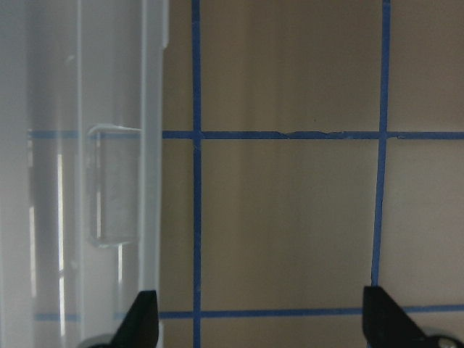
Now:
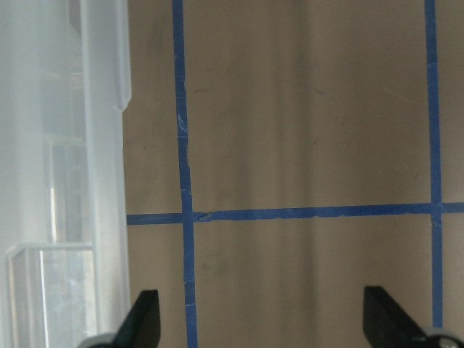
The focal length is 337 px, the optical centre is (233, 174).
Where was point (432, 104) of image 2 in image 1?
[194, 54]
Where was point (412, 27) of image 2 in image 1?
out of view
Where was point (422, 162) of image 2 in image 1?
[187, 99]
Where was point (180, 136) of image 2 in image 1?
out of view
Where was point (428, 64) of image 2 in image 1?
[192, 22]
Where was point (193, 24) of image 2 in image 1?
out of view
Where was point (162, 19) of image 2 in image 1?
out of view
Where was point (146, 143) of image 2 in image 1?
out of view
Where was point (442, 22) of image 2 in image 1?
out of view
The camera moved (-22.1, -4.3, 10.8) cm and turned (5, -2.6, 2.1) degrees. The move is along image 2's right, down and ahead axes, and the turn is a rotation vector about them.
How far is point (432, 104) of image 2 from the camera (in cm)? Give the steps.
In image 1: (194, 54)
Lens distortion: small
Corrected for the turn = (194, 54) rotated by (-5, 2.6, -2.1) degrees = (207, 88)
Parallax in x = 207 - 432 = -225 px
Pixels from centre = 207 - 233 = -26 px
Depth = (focal length · move right - pixels from centre · move ahead) / parallax = (337 · (-22.1) - (-26) · 10.8) / (-225) = (-7447.7 - (-280.8)) / (-225) = -7166.9 / (-225) = 31.9 cm
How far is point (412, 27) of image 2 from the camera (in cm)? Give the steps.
In image 1: out of view, so can't triangulate
Depth by eye ≈ 31.5 cm
